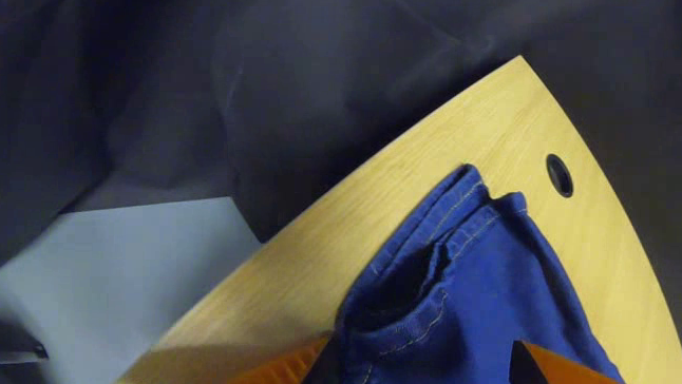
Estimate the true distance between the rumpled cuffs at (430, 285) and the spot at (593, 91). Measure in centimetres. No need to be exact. 36 centimetres
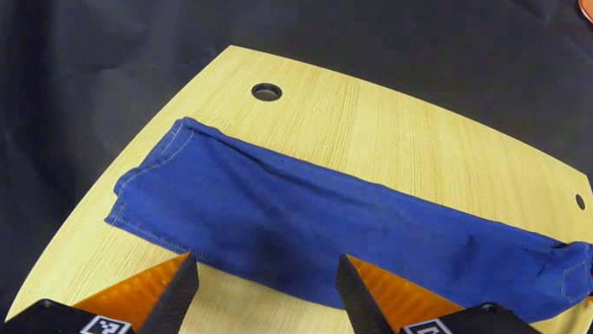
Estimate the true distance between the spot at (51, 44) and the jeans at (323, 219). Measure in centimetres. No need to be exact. 56 centimetres
